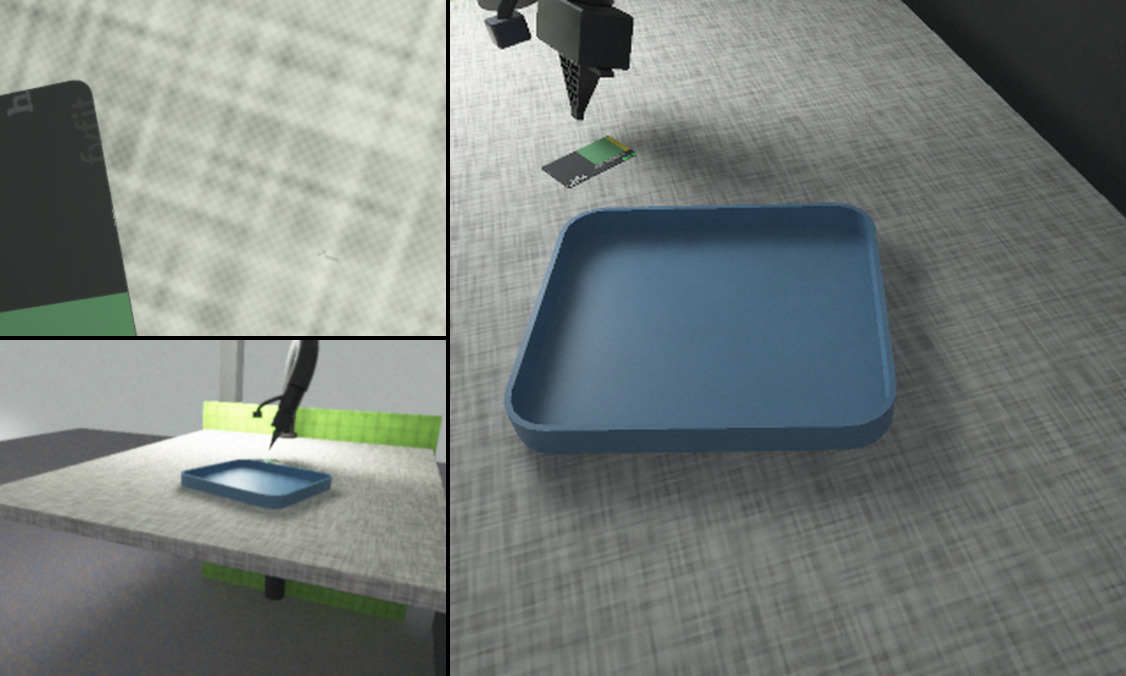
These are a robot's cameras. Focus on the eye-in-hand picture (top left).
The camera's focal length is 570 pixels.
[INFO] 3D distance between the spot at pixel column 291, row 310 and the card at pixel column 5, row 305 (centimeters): 5.8
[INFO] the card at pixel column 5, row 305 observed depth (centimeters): 11.5
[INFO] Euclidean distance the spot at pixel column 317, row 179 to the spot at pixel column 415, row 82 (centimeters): 2.5
